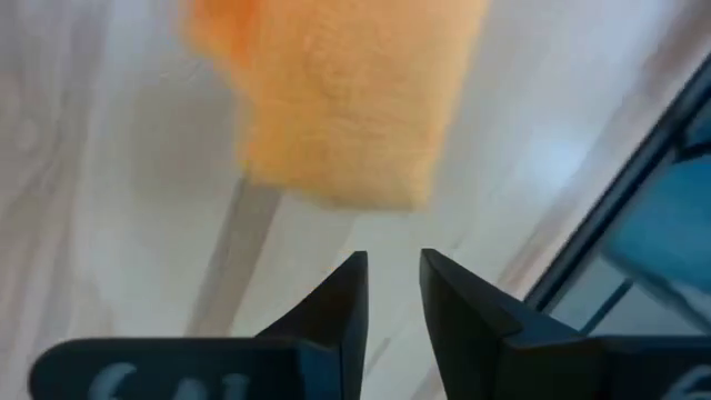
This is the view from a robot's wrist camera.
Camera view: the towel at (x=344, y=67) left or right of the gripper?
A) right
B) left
B
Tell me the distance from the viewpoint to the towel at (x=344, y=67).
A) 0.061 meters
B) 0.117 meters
B
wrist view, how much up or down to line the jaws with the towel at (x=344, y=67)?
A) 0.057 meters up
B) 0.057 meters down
A
